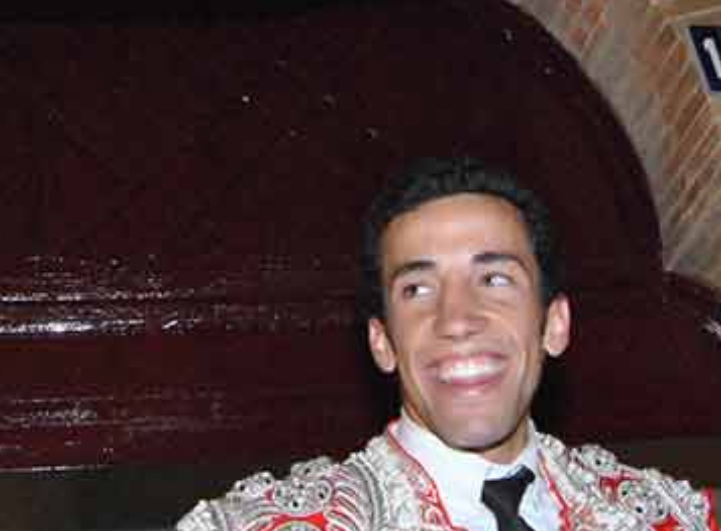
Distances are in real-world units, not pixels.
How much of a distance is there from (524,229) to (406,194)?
19 cm

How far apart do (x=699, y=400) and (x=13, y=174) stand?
160 centimetres

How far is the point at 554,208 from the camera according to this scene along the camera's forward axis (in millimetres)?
3889

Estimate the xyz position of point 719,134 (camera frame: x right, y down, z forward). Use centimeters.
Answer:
(79, -29, 366)

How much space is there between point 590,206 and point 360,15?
74 cm

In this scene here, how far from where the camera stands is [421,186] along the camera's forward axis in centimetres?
255

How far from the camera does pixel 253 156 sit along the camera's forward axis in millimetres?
3831

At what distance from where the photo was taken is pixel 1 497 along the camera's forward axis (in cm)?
583

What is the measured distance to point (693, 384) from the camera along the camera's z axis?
372cm

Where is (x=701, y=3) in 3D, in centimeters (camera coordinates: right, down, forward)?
(79, -61, 387)

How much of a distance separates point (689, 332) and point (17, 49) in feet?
5.51

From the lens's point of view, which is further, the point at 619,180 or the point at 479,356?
the point at 619,180

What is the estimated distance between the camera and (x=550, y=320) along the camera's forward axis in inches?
103

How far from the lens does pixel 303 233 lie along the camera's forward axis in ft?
12.2

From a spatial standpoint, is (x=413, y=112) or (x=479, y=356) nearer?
(x=479, y=356)

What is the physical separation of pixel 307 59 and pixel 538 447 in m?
1.70

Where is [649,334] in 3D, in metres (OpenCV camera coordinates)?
(0.65, 0.15, 3.76)

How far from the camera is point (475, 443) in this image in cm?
238

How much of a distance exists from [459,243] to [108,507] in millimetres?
4276

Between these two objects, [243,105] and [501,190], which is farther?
[243,105]

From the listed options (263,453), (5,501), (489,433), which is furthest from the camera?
(5,501)

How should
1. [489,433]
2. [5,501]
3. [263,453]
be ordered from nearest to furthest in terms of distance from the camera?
1. [489,433]
2. [263,453]
3. [5,501]

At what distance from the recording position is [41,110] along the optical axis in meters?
3.81
